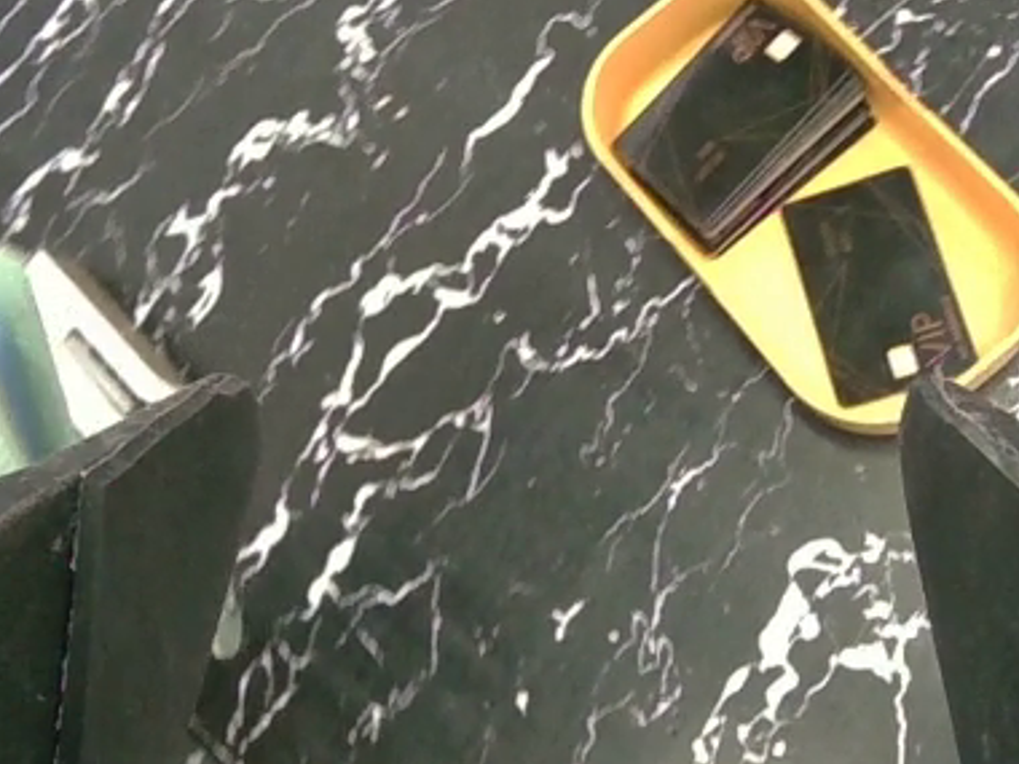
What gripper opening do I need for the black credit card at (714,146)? Approximately 8.7 cm.
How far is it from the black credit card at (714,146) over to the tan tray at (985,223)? Looks like 10.6 cm.
